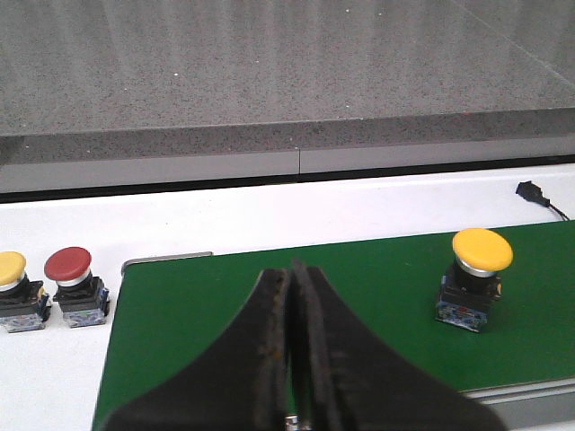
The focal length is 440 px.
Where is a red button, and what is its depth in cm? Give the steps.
Pixel: (68, 264)
Endpoints: (45, 263), (89, 263)
Size in the image = 89 − 45 = 44 px
Real size ≈ 3.8 cm
Depth = focal length × real size ÷ size in the image = 440 × 3.8 ÷ 44 = 38.0 cm
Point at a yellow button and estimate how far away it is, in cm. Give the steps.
Pixel: (480, 247)
Endpoints: (454, 249), (511, 249)
Size in the image = 511 − 454 = 57 px
Real size ≈ 3.9 cm
Depth = focal length × real size ÷ size in the image = 440 × 3.9 ÷ 57 = 30.1 cm
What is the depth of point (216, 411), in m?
0.056
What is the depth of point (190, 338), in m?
0.333
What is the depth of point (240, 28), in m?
0.787
